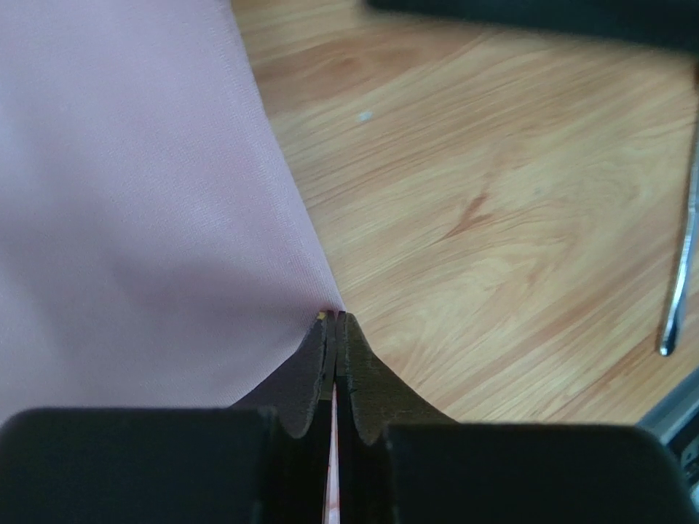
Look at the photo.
how far is it the wood-grain tabletop located at (478, 217) to pixel (595, 300)
Give it in m.
about 0.106 metres
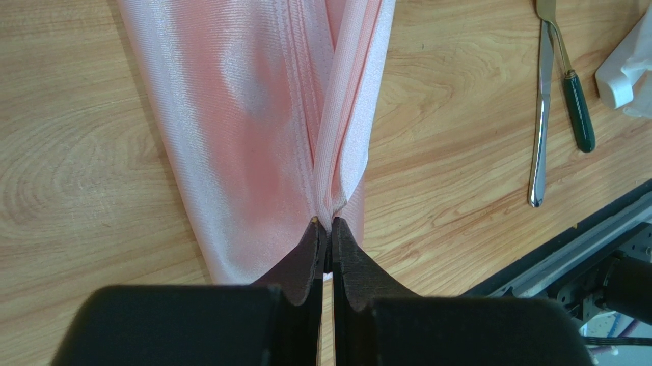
how far is it pixel (279, 64) to the table knife located at (542, 122)
Give it in m.
about 0.234 metres
